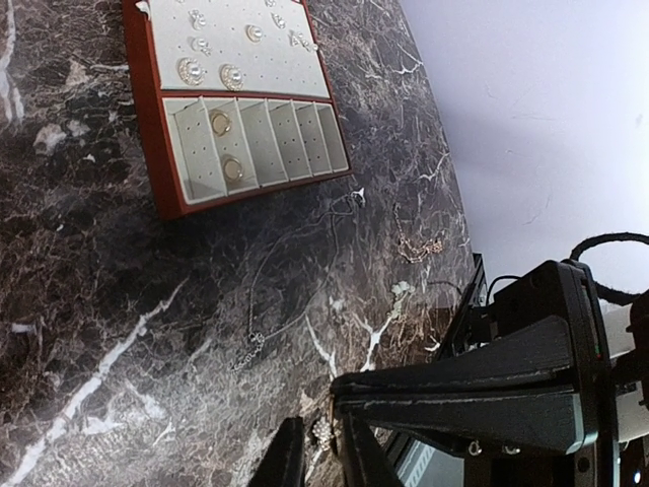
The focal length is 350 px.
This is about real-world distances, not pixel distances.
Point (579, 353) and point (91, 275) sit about 196 mm from each other.
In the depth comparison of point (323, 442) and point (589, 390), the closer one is point (589, 390).
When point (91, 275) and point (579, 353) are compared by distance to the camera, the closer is point (579, 353).
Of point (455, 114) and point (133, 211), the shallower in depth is point (133, 211).
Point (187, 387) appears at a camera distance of 162 mm.
